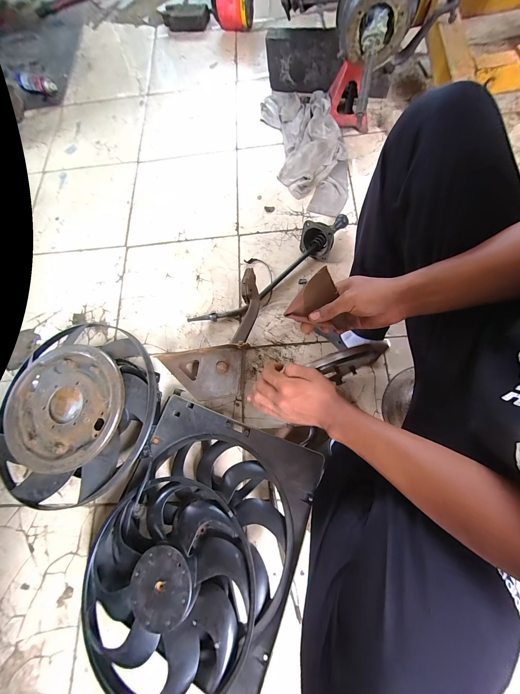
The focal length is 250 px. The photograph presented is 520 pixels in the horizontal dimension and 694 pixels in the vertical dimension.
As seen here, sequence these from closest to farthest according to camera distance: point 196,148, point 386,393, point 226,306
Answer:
point 386,393, point 226,306, point 196,148

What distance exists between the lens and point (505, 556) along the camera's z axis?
0.229m

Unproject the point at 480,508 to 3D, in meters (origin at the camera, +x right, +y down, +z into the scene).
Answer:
(0.225, 0.165, 0.247)

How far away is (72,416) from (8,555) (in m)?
0.367

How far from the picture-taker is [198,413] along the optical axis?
0.629m

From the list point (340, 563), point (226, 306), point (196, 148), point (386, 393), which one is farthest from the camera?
point (196, 148)

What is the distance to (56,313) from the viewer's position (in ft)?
2.624

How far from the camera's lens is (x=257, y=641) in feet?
1.483

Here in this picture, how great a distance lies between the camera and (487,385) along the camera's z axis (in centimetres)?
29.6

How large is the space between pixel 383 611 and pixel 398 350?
1.809 ft

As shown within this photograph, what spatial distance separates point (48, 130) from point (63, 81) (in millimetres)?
273

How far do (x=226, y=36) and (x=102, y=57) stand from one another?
54.6 cm

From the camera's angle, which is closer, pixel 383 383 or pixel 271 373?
pixel 271 373

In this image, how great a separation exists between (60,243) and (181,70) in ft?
3.032

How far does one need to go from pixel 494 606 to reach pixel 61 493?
847mm

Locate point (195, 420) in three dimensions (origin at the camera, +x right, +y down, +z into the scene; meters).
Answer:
(-0.161, 0.186, 0.627)

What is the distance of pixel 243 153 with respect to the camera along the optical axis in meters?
0.946

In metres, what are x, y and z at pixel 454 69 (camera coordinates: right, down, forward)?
(0.536, -0.763, 0.673)

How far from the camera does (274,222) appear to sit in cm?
84.6

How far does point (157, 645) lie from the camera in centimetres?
46.4

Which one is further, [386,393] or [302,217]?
[302,217]

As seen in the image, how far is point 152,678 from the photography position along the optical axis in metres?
0.478

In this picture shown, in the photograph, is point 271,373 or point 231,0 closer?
point 271,373
